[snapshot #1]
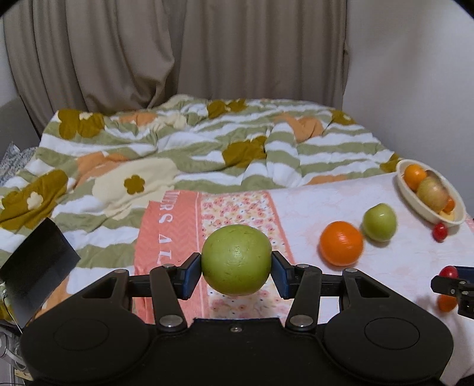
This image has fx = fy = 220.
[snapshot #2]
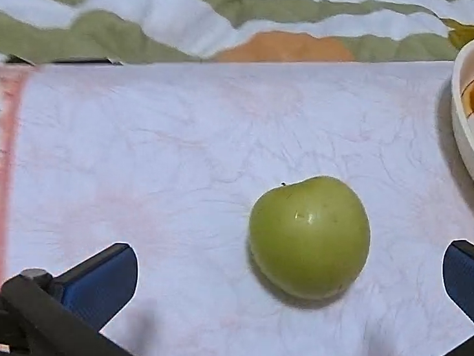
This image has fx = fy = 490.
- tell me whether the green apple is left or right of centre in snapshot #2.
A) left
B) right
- B
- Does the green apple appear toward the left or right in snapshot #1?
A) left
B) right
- B
